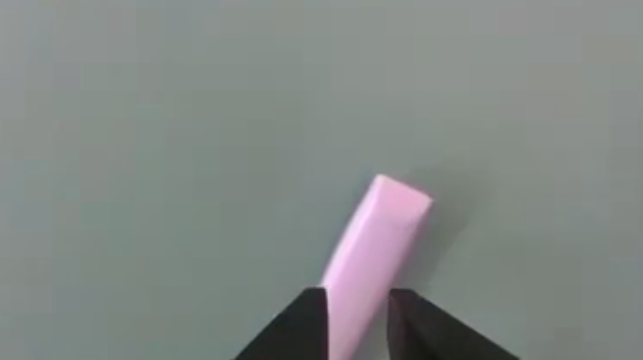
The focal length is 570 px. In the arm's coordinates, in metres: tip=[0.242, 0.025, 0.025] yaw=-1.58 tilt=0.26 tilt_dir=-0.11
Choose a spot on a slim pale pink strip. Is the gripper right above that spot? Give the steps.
Slim pale pink strip: pixel (382, 226)
Going straight down, the gripper lands at: (346, 280)
Error right in the image ≈ 0.009 m
Error up in the image ≈ 0.013 m
Image right, in the arm's axes = (cos(yaw), sin(yaw)) = (cos(-1.58), sin(-1.58)) = (-0.009, -1.000)
Image up, in the arm's axes = (-sin(yaw), cos(yaw)) = (1.000, -0.009)
Move = error right × image right + error up × image up = 0.009 × (-0.009, -1.000) + 0.013 × (1.000, -0.009) = (0.013, -0.009) m
Goal = tip + move = (0.242, 0.025) + (0.013, -0.009) = (0.255, 0.016) m
Distance to move = √(0.013² + (-0.009)²) = 0.016 m
Lined up (within 0.02 m)? 0.016 < 0.02, so yes
